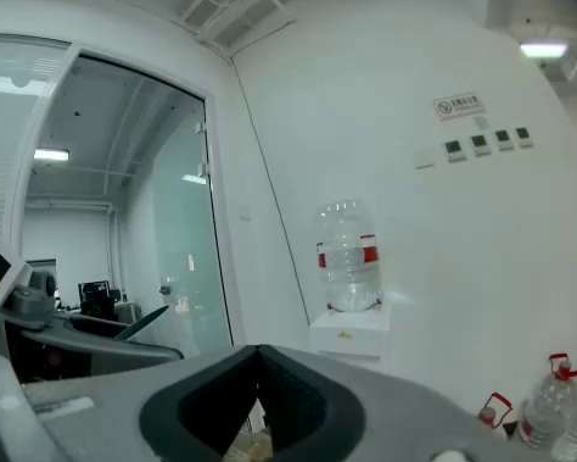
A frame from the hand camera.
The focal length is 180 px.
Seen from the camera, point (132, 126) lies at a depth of 200 cm.
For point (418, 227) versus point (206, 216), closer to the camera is point (418, 227).
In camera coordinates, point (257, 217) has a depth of 123 cm.
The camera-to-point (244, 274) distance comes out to 108 cm.
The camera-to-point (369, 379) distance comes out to 6 cm.
